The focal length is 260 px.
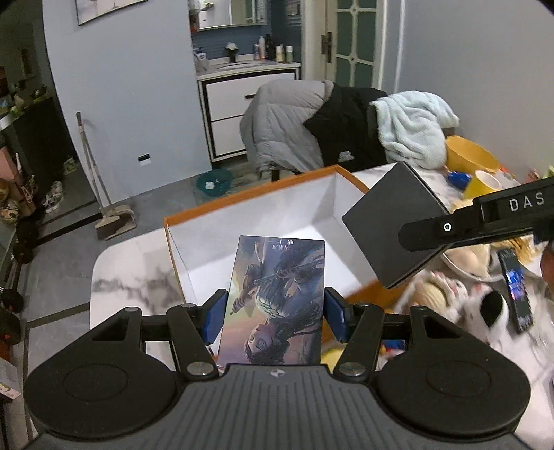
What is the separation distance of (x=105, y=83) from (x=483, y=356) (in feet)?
5.935

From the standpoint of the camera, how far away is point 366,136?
696mm

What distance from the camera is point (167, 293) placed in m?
0.386

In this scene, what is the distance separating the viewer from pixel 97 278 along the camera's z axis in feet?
1.325

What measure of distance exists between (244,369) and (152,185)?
1972mm

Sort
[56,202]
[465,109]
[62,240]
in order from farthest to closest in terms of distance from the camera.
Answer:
[56,202] → [62,240] → [465,109]

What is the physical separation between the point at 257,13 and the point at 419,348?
251.8 cm

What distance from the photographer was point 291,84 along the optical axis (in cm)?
82.8

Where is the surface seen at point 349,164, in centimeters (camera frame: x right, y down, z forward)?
(25.3, -23.3, 85.6)

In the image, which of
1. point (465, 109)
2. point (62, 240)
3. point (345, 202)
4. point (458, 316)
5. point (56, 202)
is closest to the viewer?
point (458, 316)

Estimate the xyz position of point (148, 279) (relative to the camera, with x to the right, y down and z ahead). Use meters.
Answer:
(-0.224, 0.083, 0.406)

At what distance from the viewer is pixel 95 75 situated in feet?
3.467

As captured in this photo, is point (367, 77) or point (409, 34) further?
point (367, 77)

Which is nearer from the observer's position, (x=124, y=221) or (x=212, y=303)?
(x=212, y=303)

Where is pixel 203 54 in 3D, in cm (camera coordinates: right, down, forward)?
(-59.4, -143.2, 167.8)

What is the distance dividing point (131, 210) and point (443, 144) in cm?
180.5

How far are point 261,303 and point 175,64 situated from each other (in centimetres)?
169.6

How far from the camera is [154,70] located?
1.241m

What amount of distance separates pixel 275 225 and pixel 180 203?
1485 mm

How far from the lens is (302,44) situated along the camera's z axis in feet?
5.035

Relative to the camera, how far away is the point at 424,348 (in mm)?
62

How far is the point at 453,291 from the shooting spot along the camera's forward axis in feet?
0.932
